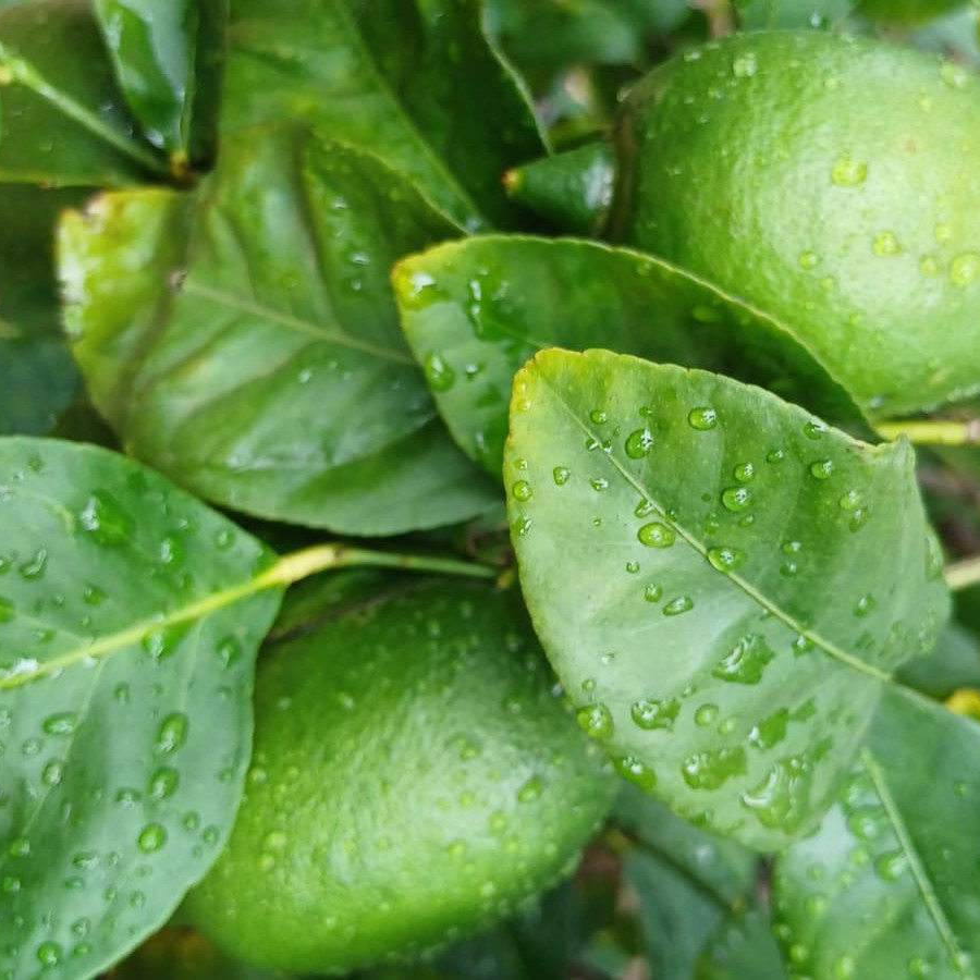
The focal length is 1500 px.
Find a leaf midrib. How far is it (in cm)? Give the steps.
Position in the image: (733, 576)
Opposite edges: (555, 402), (890, 681)
Span in pixels = √((890 - 555)² + (681 - 402)²) = 436 px
Real span ≈ 4.8 cm
Distance = focal length × real span / span in pixels = 1500 × 4.8 / 436 = 16.5 cm
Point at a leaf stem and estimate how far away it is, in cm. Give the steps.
Position in the image: (360, 560)
Opposite edges: (265, 571), (498, 571)
Span in pixels = 498 - 265 = 233 px
Real span ≈ 3.0 cm
Distance = focal length × real span / span in pixels = 1500 × 3.0 / 233 = 19.3 cm
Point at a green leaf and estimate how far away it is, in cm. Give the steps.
Position in the image: (715, 582)
Opposite edges: (566, 351), (837, 780)
Span in pixels = √((837 - 566)² + (780 - 351)²) = 507 px
Real span ≈ 5.1 cm
Distance = focal length × real span / span in pixels = 1500 × 5.1 / 507 = 15.1 cm
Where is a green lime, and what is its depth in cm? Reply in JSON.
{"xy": [860, 206], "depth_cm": 16.7}
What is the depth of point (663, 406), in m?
0.14
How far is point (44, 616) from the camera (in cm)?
16.6
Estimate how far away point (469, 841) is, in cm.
17.9
